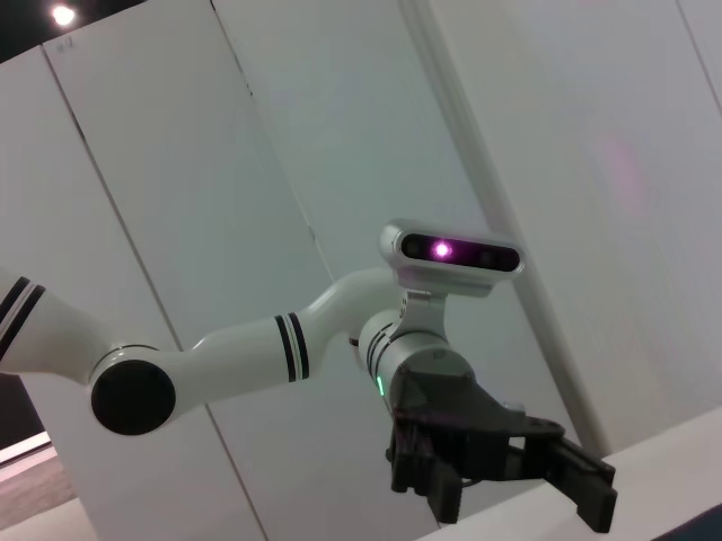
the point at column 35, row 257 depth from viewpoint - 1.64 m.
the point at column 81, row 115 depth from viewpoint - 1.64 m.
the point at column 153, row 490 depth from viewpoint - 1.69 m.
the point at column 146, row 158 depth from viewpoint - 1.61 m.
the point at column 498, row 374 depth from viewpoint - 1.47 m.
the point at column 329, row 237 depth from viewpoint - 1.52 m.
